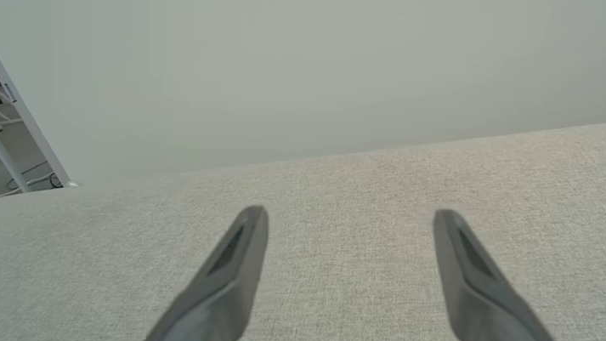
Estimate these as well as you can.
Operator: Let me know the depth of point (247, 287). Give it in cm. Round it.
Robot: 9 centimetres
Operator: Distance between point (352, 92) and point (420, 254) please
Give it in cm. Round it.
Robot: 42 centimetres
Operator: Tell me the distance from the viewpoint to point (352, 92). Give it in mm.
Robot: 650 millimetres
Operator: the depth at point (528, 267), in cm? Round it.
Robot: 24 centimetres
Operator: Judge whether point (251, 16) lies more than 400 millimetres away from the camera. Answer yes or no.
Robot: yes
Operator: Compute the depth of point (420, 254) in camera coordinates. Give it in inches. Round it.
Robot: 11 inches
